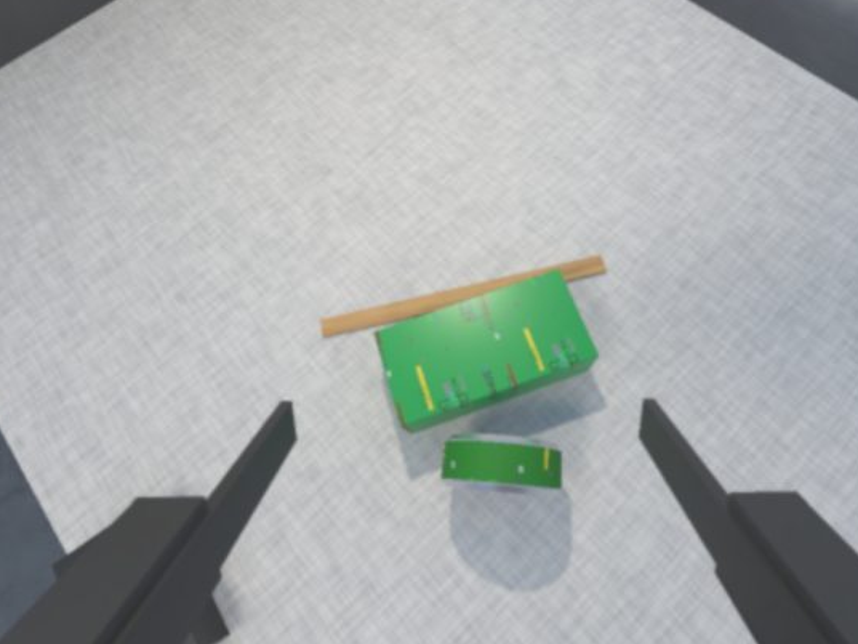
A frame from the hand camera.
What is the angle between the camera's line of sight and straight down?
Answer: About 21°
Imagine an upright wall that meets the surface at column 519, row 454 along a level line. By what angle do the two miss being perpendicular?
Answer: About 15°
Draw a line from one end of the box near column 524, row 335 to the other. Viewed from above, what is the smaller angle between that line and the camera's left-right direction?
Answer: About 17°
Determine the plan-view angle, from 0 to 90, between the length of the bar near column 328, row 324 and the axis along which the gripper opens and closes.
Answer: About 12°
